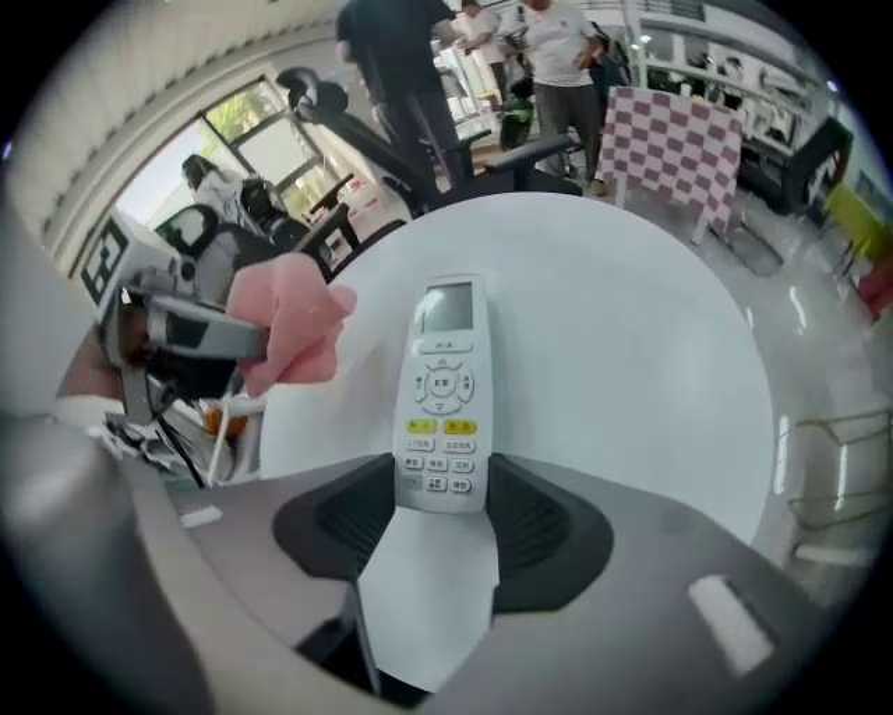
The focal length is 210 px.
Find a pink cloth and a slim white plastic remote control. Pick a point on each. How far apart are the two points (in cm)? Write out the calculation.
Pink cloth: pixel (283, 293), depth ≈ 12.3 cm
Slim white plastic remote control: pixel (444, 398), depth ≈ 10.5 cm
Offset in the image plane ≈ 12.9 cm
Depth offset = 12.3 - 10.5 = 1.8 cm
Distance = sqrt(offset in the image plane^2 + depth offset^2) = sqrt(12.9^2 + 1.8^2) = 13.0 cm
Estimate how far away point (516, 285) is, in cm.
16.4
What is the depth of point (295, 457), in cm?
17.9
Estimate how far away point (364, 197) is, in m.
2.41
